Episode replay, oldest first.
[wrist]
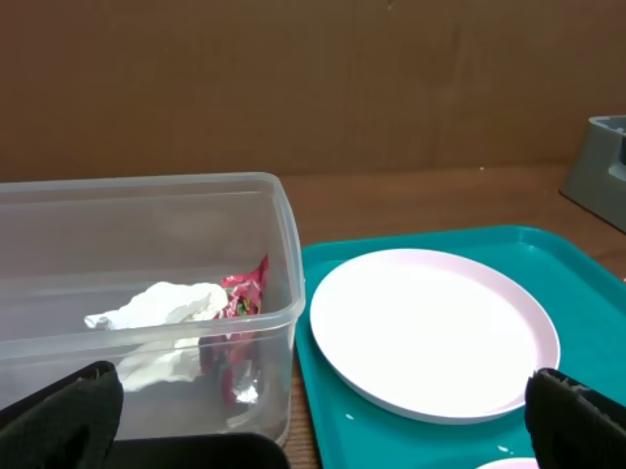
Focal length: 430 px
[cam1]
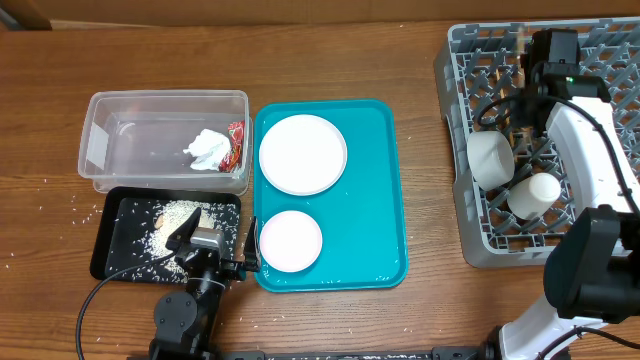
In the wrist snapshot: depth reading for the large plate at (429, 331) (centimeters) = 33.4
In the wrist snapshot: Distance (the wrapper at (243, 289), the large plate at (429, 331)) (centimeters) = 15.2
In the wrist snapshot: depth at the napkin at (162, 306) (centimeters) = 30.2
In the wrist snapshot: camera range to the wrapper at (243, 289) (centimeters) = 33.9
